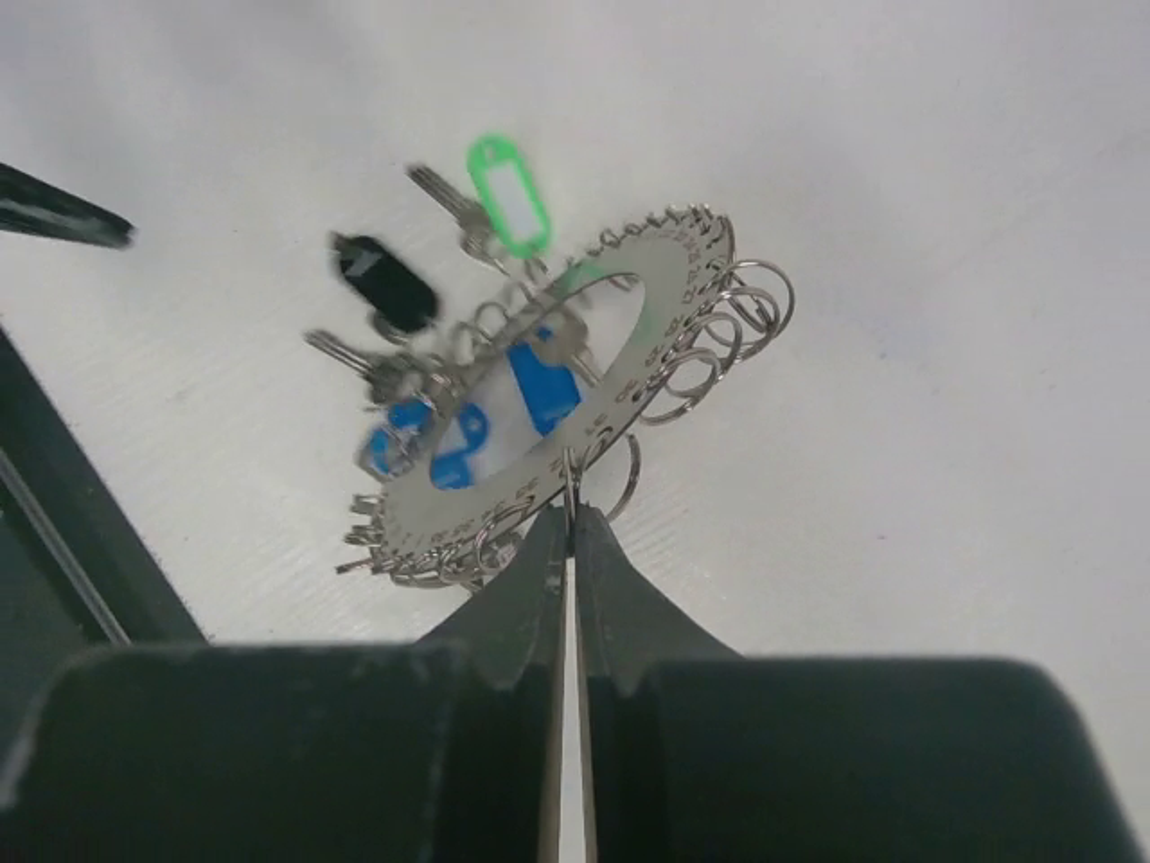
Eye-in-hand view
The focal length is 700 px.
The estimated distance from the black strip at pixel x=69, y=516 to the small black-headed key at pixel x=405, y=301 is 16.1 cm.
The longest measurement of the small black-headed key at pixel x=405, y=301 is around 5.2 cm.
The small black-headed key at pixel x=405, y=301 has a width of 2.1 cm.
